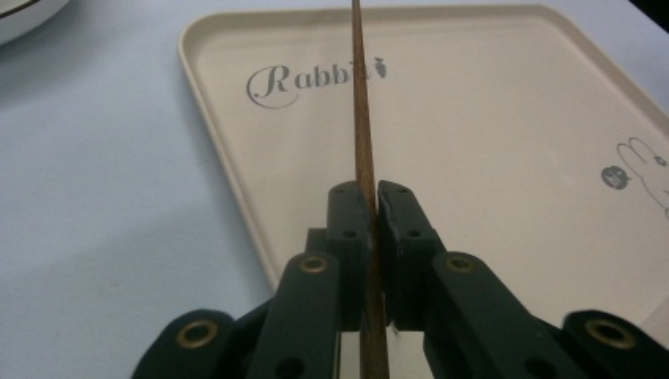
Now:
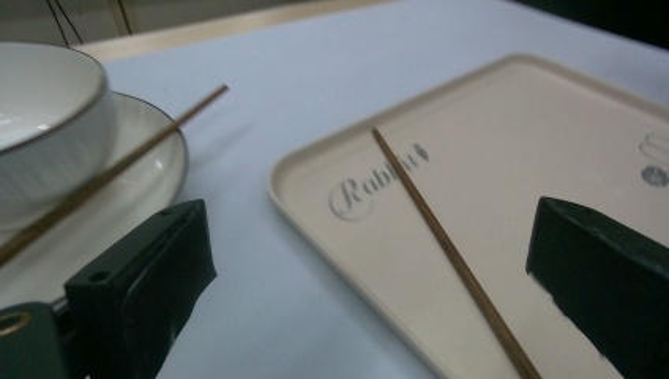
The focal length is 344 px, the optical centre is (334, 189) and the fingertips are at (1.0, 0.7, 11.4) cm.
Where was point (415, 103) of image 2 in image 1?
[400, 16]
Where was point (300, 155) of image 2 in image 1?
[236, 20]
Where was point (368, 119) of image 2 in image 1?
[335, 11]
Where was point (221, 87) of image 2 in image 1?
out of view
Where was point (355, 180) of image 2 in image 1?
[290, 70]
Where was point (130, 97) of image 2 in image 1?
out of view
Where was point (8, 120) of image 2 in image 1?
out of view
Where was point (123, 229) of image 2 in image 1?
out of view
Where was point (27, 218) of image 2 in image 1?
out of view
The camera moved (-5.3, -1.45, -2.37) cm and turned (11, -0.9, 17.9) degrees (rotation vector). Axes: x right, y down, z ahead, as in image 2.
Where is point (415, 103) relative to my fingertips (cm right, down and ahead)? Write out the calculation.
In image 1: (400, 16)
Lens distortion: small
With the camera's turn undone = (400, 16) rotated by (-11, 0.9, -17.9) degrees = (358, 80)
Disparity in x = 358 − 415 = -57 px
Pixels from centre = 358 − 334 = 24 px
Depth = (focal length × move right − pixels from centre × move ahead) ÷ disparity = (344 × (-5.3) − 24 × (-2.37)) ÷ (-57) = (-1823.2 − (-56.88)) ÷ (-57) = -1766.32 ÷ (-57) = 31.0 cm
Right of the camera = (x − centre x) × depth ÷ focal length = (415 − 334) × 31.0 ÷ 344 = 7.3 cm
Down from the camera = (y − centre y) × depth ÷ focal length = (103 − 189) × 31.0 ÷ 344 = -7.8 cm
Offset = (right, down, depth) − fingertips = (7.3, -7.8, 31.0) − (1.0, 0.7, 11.4) = (6.3, -8.5, 19.6) cm
Is that point where the fingertips would close? no
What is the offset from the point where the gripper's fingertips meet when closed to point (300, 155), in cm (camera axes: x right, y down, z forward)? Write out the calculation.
In image 1: (236, 20)
Lens distortion: small
With the camera's turn undone = (236, 20) rotated by (-11, 0.9, -17.9) degrees = (213, 129)
Disparity in x = 213 − 300 = -87 px
Pixels from centre = 213 − 334 = -121 px
Depth = (focal length × move right − pixels from centre × move ahead) ÷ disparity = (344 × (-5.3) − (-121) × (-2.37)) ÷ (-87) = (-1823.2 − 286.77) ÷ (-87) = -2109.97 ÷ (-87) = 24.3 cm
Right of the camera = (x − centre x) × depth ÷ focal length = (300 − 334) × 24.3 ÷ 344 = -2.4 cm
Down from the camera = (y − centre y) × depth ÷ focal length = (155 − 189) × 24.3 ÷ 344 = -2.4 cm
Offset = (right, down, depth) − fingertips = (-2.4, -2.4, 24.3) − (1.0, 0.7, 11.4) = (-3.4, -3.1, 12.9) cm
Is that point where the fingertips would close? no
